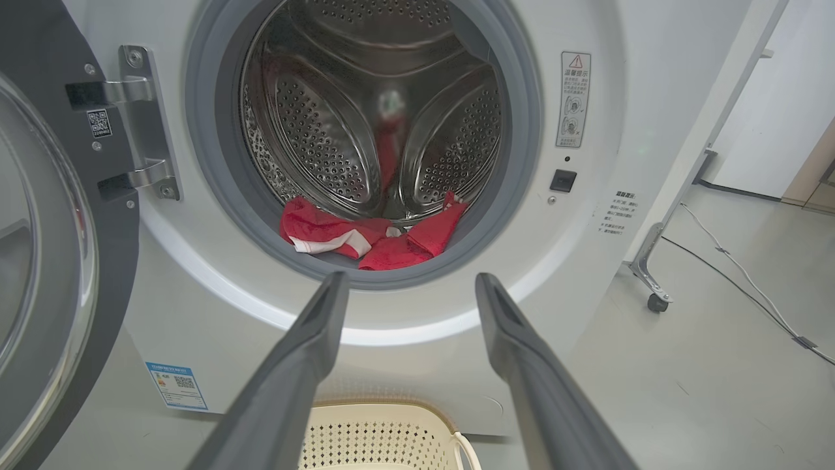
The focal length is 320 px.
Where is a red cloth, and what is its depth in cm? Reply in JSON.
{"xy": [317, 232], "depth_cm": 36.2}
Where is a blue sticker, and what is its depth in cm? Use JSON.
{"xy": [175, 380], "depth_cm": 44.3}
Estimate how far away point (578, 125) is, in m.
0.276
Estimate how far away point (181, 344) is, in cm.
40.9
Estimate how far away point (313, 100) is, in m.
0.594
